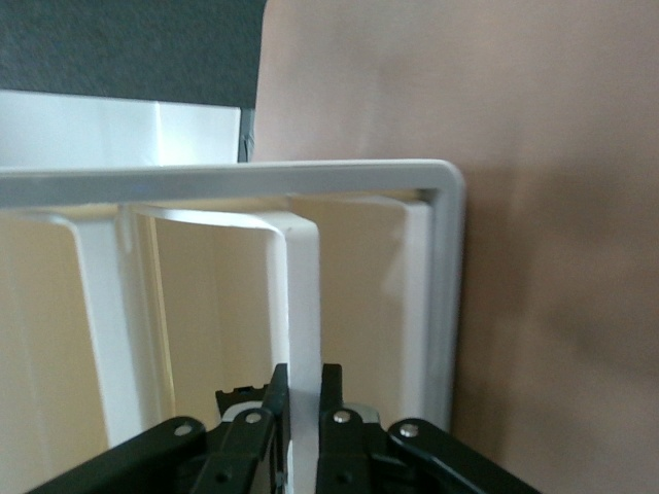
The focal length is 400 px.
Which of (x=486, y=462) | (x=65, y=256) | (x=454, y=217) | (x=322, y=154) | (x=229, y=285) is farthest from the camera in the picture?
(x=322, y=154)

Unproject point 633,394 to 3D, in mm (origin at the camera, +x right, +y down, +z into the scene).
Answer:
(100, 47, 131)

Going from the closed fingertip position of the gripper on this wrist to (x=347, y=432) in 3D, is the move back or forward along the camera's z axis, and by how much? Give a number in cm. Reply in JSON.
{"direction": "back", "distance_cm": 5.4}

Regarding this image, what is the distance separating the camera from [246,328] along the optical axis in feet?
0.818

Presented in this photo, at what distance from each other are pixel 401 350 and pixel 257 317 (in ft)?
0.300

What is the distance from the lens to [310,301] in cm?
13.5

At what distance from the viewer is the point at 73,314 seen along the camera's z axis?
222 millimetres

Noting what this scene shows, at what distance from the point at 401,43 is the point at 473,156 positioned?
0.098m

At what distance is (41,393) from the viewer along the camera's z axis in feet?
0.730

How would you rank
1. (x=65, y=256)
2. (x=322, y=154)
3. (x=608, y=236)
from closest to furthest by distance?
(x=608, y=236)
(x=65, y=256)
(x=322, y=154)

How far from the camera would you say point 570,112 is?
146 millimetres

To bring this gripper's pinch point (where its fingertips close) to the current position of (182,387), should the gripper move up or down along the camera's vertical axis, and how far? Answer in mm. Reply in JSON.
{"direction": "down", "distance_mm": 28}

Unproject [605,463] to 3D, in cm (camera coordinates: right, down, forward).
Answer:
(9.7, 7.5, 14.0)

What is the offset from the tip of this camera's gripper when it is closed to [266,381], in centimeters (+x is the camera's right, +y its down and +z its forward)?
(-3.1, 1.8, 8.2)

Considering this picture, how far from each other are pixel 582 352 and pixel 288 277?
112mm

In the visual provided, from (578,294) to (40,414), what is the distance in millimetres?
279

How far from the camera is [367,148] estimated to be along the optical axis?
288 millimetres

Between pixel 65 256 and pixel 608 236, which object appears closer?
pixel 608 236

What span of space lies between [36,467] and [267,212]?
215mm

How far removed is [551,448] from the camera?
0.161 m

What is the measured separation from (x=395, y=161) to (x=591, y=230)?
0.262 ft

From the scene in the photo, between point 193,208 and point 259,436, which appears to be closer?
point 259,436

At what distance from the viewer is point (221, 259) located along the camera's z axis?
25.3 centimetres

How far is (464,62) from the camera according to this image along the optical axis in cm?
19.4

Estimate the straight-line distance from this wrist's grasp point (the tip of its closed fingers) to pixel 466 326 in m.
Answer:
0.091

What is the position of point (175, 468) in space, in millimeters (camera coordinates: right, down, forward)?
(-41, 57, 104)

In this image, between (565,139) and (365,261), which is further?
(365,261)
